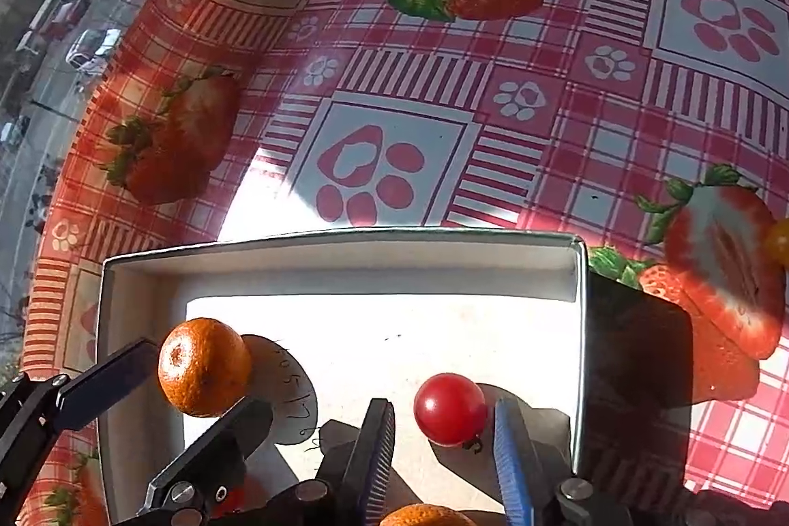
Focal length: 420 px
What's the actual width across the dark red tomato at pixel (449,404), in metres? 0.021 metres.
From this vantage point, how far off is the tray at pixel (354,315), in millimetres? 147 millimetres.
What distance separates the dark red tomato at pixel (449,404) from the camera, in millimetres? 117 millimetres.
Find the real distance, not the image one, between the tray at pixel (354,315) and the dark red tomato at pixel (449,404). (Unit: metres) 0.051 metres.
